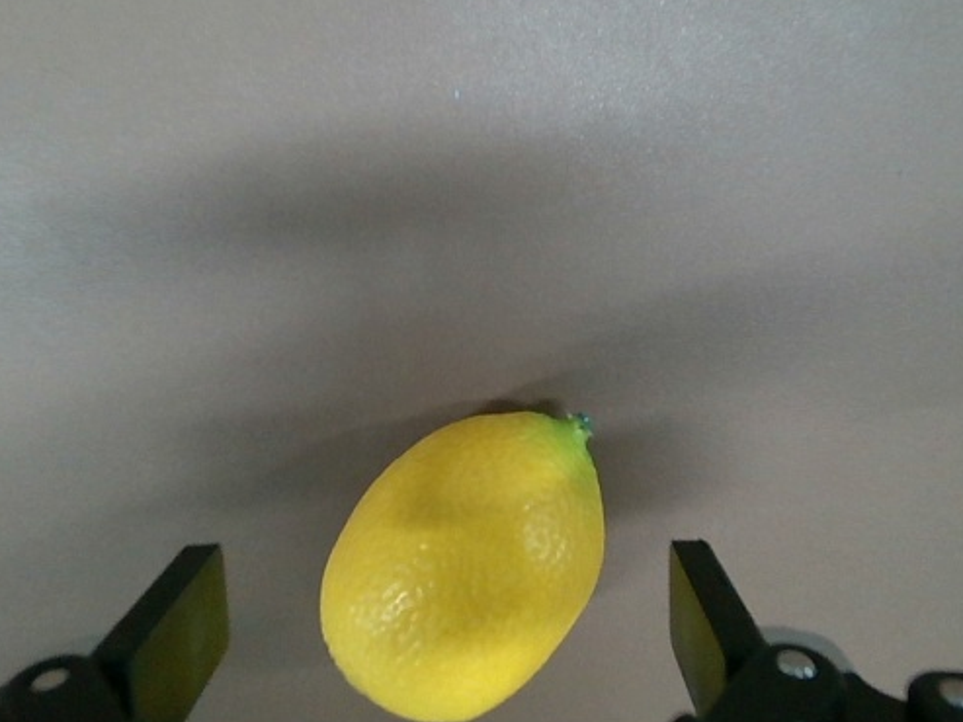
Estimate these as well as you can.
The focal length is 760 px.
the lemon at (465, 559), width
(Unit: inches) 2.4 inches
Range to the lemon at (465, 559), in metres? Somewhere near 0.180 metres.
